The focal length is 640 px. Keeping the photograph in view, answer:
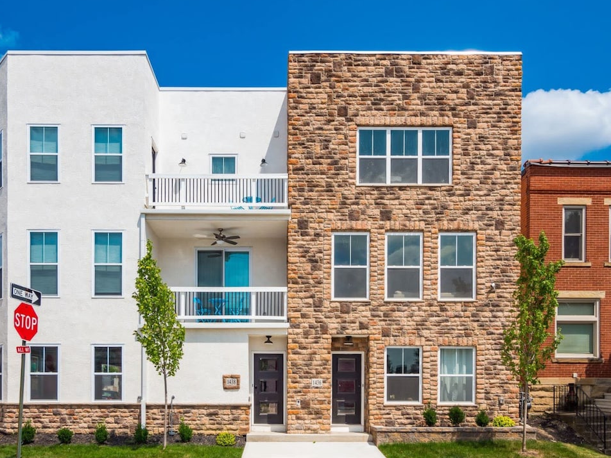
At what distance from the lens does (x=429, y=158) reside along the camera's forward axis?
18511 mm

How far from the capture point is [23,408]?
55.4ft

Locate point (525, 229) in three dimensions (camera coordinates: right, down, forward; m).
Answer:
(6.94, 0.03, 20.30)

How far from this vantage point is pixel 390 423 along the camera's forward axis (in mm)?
17608

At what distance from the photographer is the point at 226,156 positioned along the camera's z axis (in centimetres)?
2017

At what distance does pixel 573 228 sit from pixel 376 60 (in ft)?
27.0

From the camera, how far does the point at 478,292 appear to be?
18206mm

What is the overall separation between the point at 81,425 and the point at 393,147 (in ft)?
37.7

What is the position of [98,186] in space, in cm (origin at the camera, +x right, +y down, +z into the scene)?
(-571, -118, 1766)

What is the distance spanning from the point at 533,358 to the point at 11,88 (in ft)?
51.2

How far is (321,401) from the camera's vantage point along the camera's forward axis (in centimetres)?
1766

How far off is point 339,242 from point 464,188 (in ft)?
12.7

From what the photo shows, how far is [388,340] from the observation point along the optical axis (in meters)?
18.0

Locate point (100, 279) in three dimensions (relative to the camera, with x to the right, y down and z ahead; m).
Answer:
(-5.63, 1.40, 17.50)

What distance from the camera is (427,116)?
18.5 metres

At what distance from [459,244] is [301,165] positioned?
5.03m

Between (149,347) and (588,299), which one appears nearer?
(149,347)

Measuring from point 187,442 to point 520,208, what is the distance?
459 inches

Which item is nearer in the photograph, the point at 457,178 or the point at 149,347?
the point at 149,347

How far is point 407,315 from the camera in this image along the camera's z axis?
18082 millimetres
